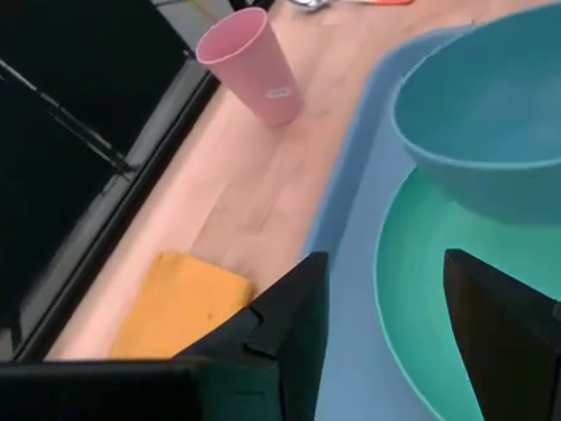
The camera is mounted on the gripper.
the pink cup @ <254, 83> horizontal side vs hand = Left
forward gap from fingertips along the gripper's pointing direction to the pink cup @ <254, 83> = 34cm
